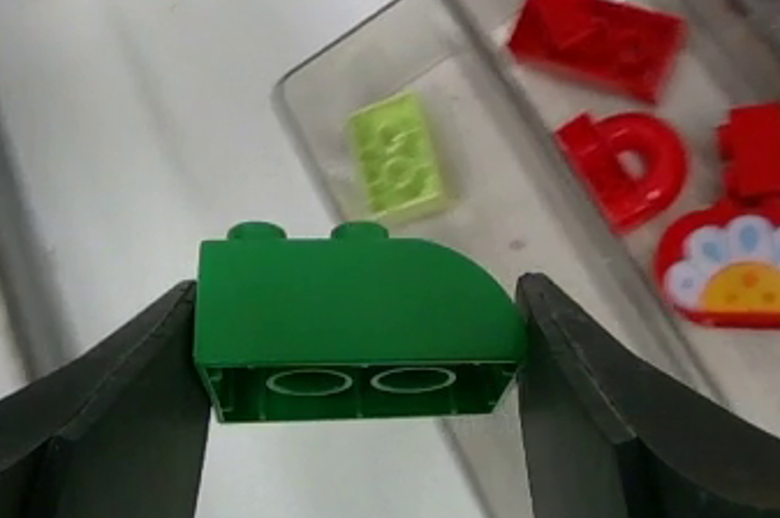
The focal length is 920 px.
**From where the camera sits, is the lime brick located at [392, 144] farther or closer than the dark green lego located at [352, 324]?**
Farther.

**Compared to the dark green lego located at [352, 324], is the lime brick located at [392, 144] down or up on screen?**
Up.

**So in this shot, is the red lego located at [609, 45] right or left of the dark green lego located at [352, 324]?**
Right.

**The dark green lego located at [352, 324] is the goal; which way does the red lego located at [609, 45] move relative to the camera: farther or closer?**
Closer.

**Using the red lego located at [609, 45] as the anchor, say whether the lime brick located at [392, 144] is right or left of it in the image.**
Left.

**Going by the picture alone, is the red lego located at [609, 45] up or down from the lime brick located at [392, 144]? One word.**
Up.

